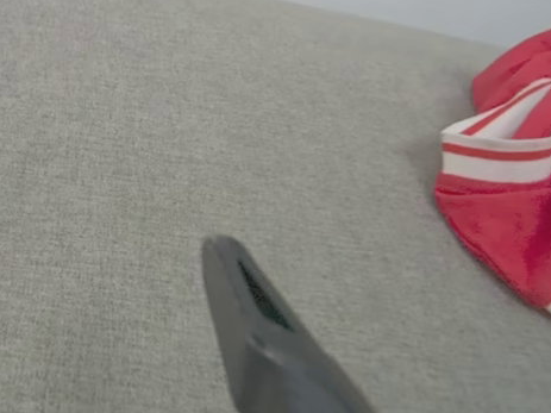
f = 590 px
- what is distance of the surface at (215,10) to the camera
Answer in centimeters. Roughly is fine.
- The depth is 35 centimeters.
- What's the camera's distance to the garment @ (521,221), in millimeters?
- Close to 254 millimeters.
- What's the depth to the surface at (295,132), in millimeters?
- The camera is 273 millimeters from the surface at (295,132).
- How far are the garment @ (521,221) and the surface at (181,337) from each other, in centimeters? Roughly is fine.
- It's about 14 centimeters.
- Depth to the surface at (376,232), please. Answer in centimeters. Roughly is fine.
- Close to 24 centimeters.
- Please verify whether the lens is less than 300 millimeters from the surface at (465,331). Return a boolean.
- True
